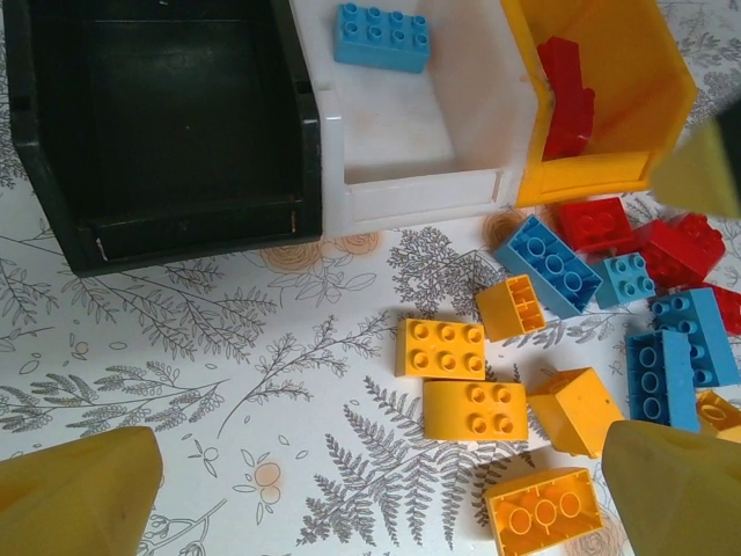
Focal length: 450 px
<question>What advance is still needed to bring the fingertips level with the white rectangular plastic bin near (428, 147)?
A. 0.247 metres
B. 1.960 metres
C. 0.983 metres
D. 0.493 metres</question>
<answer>A.</answer>
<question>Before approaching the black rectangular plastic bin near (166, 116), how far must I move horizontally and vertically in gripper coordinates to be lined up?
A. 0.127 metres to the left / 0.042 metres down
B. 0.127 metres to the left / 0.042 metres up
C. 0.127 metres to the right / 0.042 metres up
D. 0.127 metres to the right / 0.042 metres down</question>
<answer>B.</answer>
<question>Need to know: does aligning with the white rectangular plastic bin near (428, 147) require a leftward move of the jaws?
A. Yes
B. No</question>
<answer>B.</answer>
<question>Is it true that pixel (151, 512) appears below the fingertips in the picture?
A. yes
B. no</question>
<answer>A.</answer>
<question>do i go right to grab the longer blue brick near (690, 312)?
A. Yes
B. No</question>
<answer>A.</answer>
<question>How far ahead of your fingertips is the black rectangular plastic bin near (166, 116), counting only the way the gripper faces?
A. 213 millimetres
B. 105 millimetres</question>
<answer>A.</answer>
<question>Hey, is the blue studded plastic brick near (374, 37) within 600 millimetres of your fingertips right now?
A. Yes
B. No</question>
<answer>A.</answer>
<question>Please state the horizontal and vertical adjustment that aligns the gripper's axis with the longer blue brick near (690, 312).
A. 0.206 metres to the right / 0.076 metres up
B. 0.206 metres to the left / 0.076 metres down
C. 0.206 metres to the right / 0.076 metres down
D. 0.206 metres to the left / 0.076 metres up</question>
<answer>C.</answer>
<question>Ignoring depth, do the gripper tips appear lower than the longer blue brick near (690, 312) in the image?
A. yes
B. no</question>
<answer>A.</answer>
